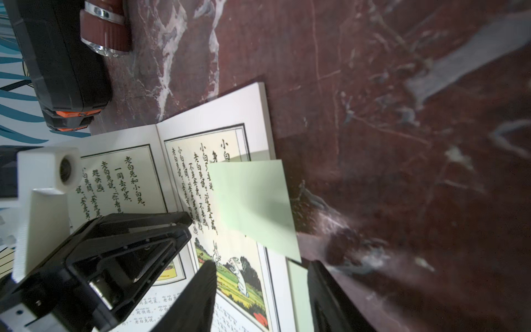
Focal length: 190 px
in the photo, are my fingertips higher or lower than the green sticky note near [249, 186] Lower
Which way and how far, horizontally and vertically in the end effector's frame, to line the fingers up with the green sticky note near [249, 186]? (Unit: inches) 0.3 in left, then 0.9 in up
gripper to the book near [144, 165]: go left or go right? Left
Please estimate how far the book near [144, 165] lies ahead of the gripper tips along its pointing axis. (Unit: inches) Roughly 4.4 in
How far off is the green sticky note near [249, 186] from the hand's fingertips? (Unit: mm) Roughly 45 mm
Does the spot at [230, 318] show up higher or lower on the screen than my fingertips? Lower
